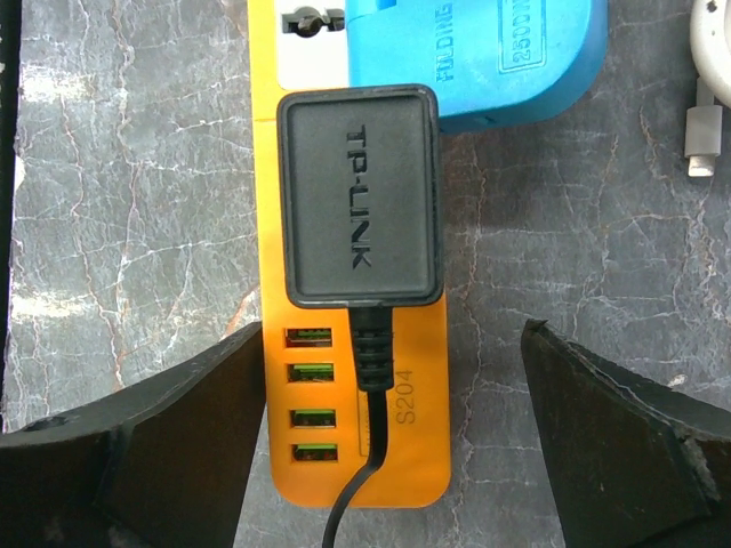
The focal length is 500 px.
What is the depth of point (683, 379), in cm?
15.3
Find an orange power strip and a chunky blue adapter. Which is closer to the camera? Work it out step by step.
Orange power strip: pixel (314, 400), depth ≈ 12.6 cm
Chunky blue adapter: pixel (506, 56), depth ≈ 9.3 cm
Depths: 9.3 < 12.6
Closer to the camera: chunky blue adapter
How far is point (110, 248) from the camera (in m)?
0.166
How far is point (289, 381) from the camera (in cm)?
12.7
